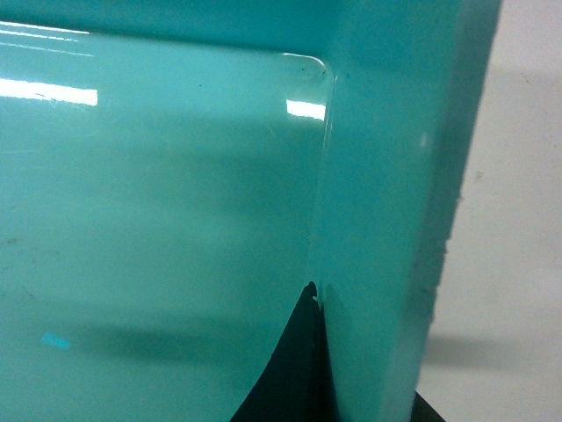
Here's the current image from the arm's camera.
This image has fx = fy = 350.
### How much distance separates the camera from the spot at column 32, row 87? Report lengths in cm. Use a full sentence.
The z-distance from the camera to the spot at column 32, row 87 is 13.4 cm.

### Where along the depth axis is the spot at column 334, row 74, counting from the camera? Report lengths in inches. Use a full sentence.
The spot at column 334, row 74 is at a depth of 5.0 in.

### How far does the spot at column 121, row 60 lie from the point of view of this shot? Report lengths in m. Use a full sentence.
From the viewpoint of this photo, the spot at column 121, row 60 is 0.131 m away.

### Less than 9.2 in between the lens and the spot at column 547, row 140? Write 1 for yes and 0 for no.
1

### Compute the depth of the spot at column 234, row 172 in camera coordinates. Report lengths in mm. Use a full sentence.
From the lens, the spot at column 234, row 172 is about 137 mm away.

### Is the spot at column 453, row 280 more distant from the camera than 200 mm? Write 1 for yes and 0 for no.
0

